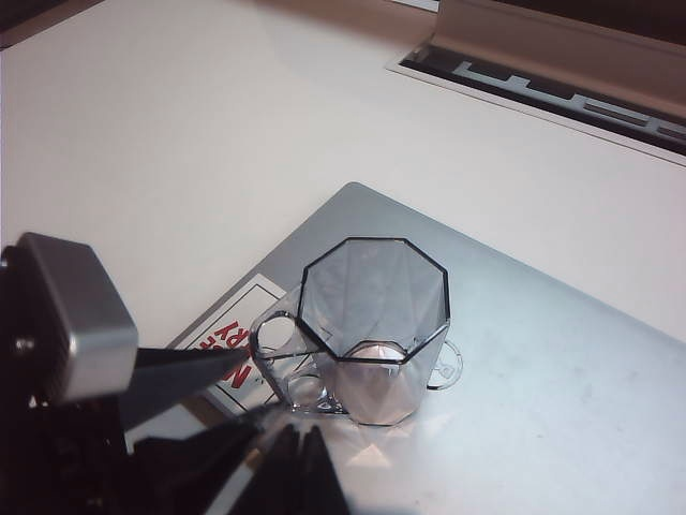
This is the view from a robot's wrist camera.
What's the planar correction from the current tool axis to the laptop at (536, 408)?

right: 125 millimeters, down: 163 millimeters

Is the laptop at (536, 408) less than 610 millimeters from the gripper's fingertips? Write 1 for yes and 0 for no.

1

